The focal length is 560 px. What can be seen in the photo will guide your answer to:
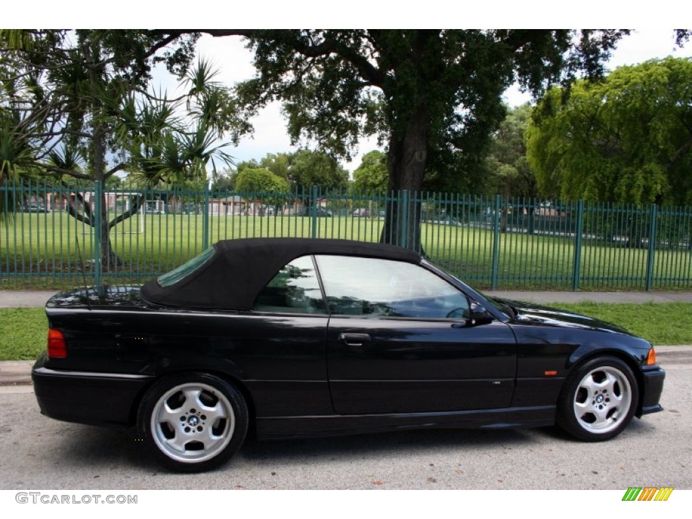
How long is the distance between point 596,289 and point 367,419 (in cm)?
1087

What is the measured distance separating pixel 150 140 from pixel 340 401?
9040 millimetres

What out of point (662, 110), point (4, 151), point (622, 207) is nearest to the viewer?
point (4, 151)

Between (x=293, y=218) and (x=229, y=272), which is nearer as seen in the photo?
(x=229, y=272)

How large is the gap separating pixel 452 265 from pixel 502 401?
454 inches

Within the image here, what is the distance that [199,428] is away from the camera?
11.9 feet

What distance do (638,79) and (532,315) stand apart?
32.4 metres

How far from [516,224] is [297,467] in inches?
411

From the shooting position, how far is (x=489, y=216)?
1261 cm

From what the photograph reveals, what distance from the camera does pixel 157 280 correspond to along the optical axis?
4430mm

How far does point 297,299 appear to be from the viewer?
3906 mm

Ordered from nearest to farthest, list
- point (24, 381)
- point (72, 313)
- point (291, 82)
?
point (72, 313) < point (24, 381) < point (291, 82)

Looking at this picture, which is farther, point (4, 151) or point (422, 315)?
point (4, 151)

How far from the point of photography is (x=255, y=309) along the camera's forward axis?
3.81 meters

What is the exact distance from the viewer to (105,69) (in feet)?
42.5

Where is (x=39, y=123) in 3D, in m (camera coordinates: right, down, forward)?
(-7.10, -3.15, 12.91)

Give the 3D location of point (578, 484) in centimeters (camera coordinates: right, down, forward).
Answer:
(151, 145, 361)

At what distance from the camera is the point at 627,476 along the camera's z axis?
12.3 feet

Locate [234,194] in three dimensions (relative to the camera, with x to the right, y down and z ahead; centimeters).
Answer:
(-225, -131, 1123)

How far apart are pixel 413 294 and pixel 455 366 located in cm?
59

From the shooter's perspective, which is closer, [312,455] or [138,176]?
[312,455]

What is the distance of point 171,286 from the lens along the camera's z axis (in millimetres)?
3961

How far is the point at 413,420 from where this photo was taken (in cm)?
392
